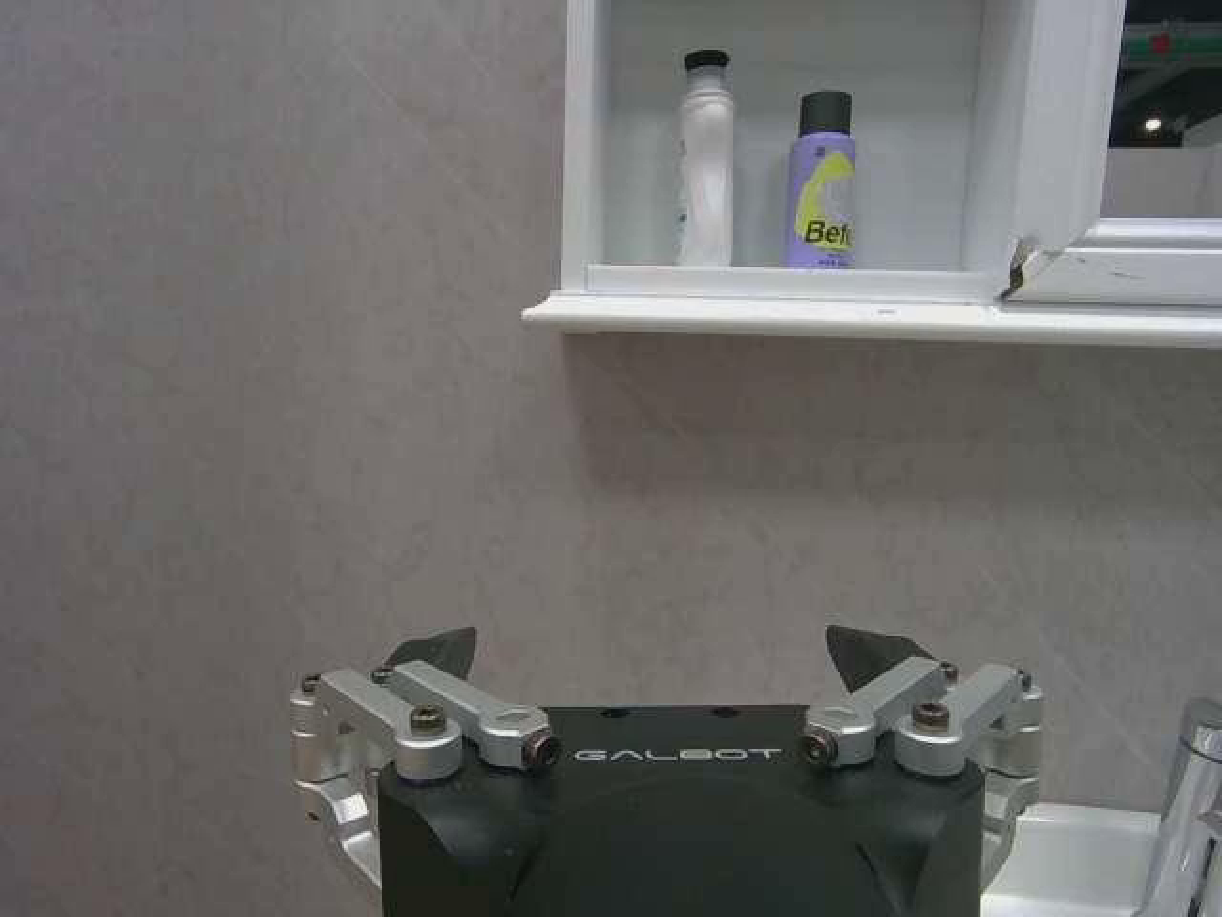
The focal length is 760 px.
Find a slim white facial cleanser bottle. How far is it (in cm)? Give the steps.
Pixel: (707, 113)
Edges: (681, 158), (733, 158)
Apparent size = 733 - 681 = 52 px
Real size ≈ 3.5 cm
Distance = focal length * real size / apparent size = 760 * 3.5 / 52 = 51.2 cm
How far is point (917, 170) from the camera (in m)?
0.557
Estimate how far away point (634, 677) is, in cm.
62.9
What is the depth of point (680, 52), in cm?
56.2
